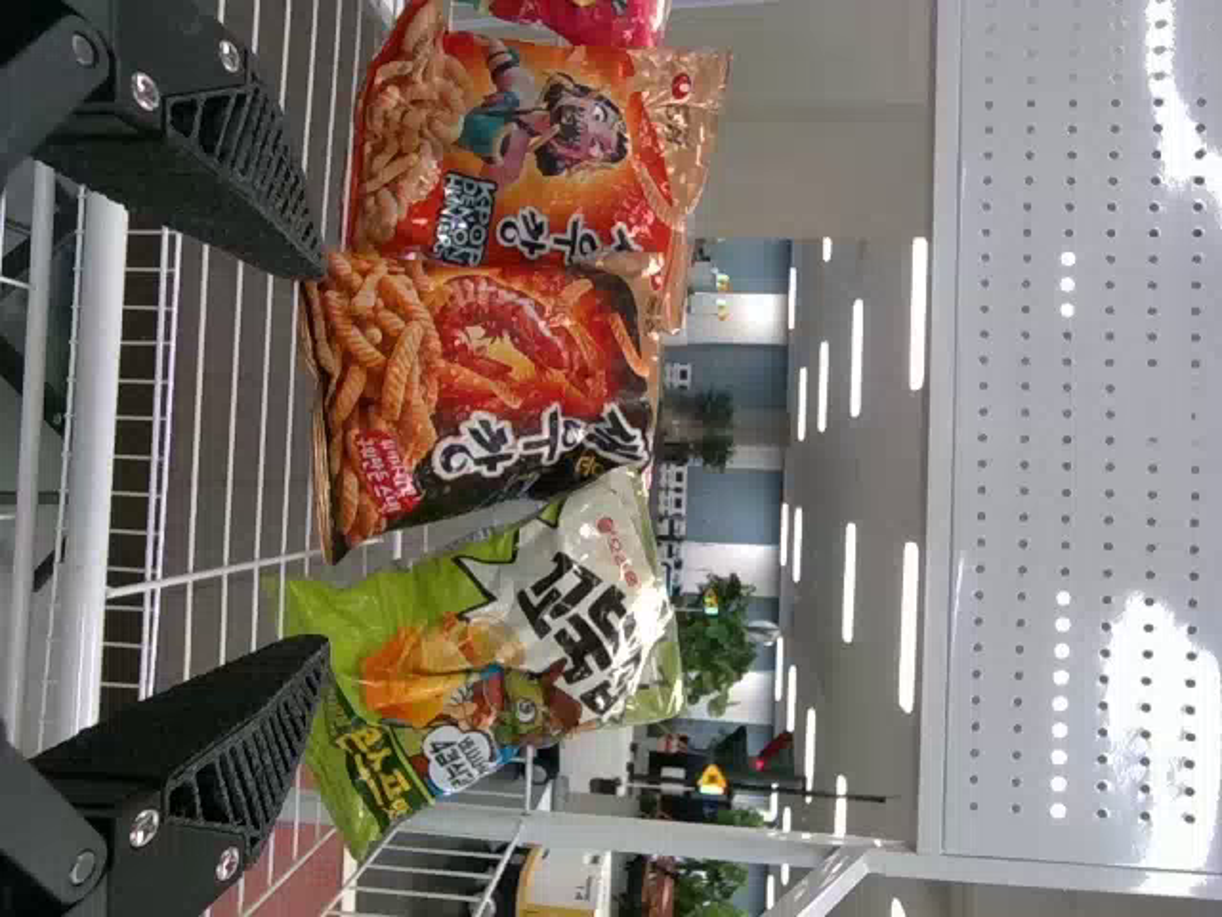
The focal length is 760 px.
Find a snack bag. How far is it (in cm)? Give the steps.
Pixel: (482, 386)
Endpoints: (316, 406), (654, 410)
Size in pixels = √((654 − 316)² + (410 − 406)²) = 338 px
Physical size ≈ 18.5 cm
Depth = focal length × physical size ÷ size in pixels = 760 × 18.5 ÷ 338 = 41.6 cm
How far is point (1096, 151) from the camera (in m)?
0.46
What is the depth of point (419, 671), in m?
0.41
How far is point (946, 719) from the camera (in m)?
0.45
